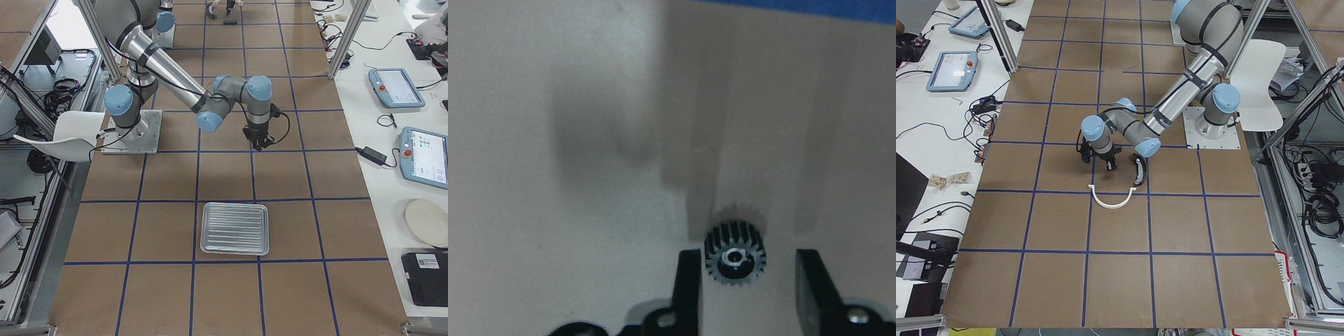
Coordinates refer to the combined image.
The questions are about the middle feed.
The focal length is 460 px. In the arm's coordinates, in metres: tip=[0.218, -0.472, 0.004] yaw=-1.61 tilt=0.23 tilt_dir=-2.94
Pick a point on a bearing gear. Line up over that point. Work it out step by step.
Bearing gear: at (734, 254)
Spot straight below the gripper: (747, 273)
Gap right in the image ~ -0.003 m
Gap up in the image ~ 0.004 m
Image right, in the arm's axes = (cos(yaw), sin(yaw)) = (cos(-1.61), sin(-1.61)) = (-0.039, -0.999)
Image up, in the arm's axes = (-sin(yaw), cos(yaw)) = (0.999, -0.039)
Move = gap right * image right + gap up * image up = -0.003 * (-0.039, -0.999) + 0.004 * (0.999, -0.039) = (0.004, 0.003) m
Target = tip + move = (0.218, -0.472) + (0.004, 0.003) = (0.222, -0.469) m
Length of the move = sqrt(0.004**2 + 0.003**2) = 0.005 m
Lined up already (within 0.02 m)? 0.005 < 0.02, so yes
